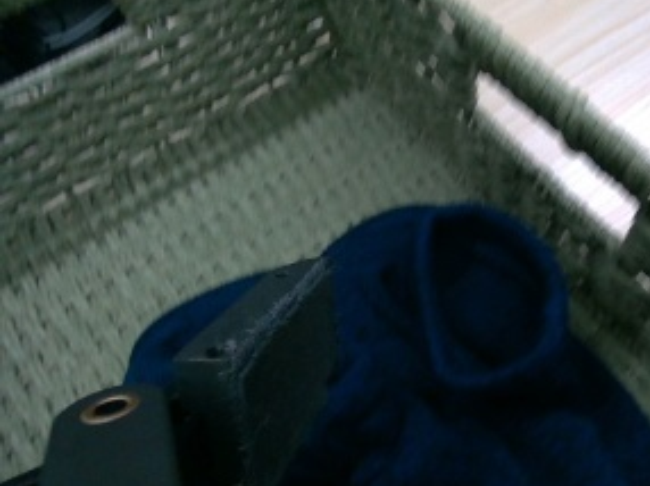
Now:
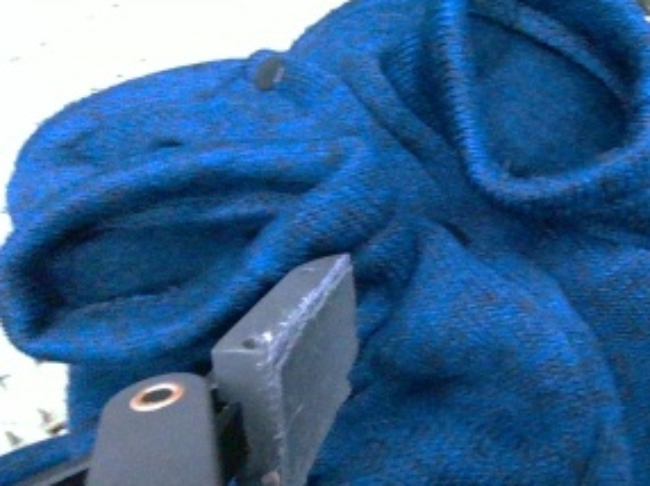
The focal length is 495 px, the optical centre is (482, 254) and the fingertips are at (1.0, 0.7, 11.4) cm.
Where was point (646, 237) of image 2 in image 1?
[565, 403]
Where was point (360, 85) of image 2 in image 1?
[368, 292]
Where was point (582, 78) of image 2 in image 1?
[519, 285]
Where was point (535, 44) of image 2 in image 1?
[486, 263]
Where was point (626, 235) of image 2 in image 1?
[549, 403]
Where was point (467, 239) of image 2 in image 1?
[438, 408]
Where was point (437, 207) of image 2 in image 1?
[420, 382]
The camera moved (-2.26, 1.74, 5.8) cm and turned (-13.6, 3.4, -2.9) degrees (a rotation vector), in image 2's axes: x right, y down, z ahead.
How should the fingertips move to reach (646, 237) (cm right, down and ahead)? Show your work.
Match in image 1: (565, 403)
Lens distortion: small
Corrected for the turn = (565, 403) rotated by (13.6, -3.4, 2.9) degrees = (528, 284)
Shift in x = 528 - 646 = -118 px
Pixels from centre = 528 - 482 = 46 px
Depth = (focal length * move right - pixels from centre * move ahead) / shift = (495 * (-2.26) - 46 * 5.8) / (-118) = (-1118.7 - 266.8) / (-118) = -1385.5 / (-118) = 11.7 cm
Right of the camera = (x - centre x) * depth / focal length = (646 - 482) * 11.7 / 495 = 3.9 cm
Down from the camera = (y - centre y) * depth / focal length = (237 - 254) * 11.7 / 495 = -0.4 cm
Offset = (right, down, depth) - fingertips = (3.9, -0.4, 11.7) - (1.0, 0.7, 11.4) = (2.9, -1.1, 0.3) cm
Between the fingers? maybe
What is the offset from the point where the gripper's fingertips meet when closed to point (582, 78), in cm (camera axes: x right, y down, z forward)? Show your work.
Match in image 1: (519, 285)
Lens distortion: small
Corrected for the turn = (519, 285) rotated by (13.6, -3.4, 2.9) degrees = (491, 168)
Shift in x = 491 - 582 = -91 px
Pixels from centre = 491 - 482 = 9 px
Depth = (focal length * move right - pixels from centre * move ahead) / shift = (495 * (-2.26) - 9 * 5.8) / (-91) = (-1118.7 - 52.2) / (-91) = -1170.9 / (-91) = 12.9 cm
Right of the camera = (x - centre x) * depth / focal length = (582 - 482) * 12.9 / 495 = 2.6 cm
Down from the camera = (y - centre y) * depth / focal length = (78 - 254) * 12.9 / 495 = -4.6 cm
Offset = (right, down, depth) - fingertips = (2.6, -4.6, 12.9) - (1.0, 0.7, 11.4) = (1.6, -5.3, 1.5) cm
Between the fingers? no
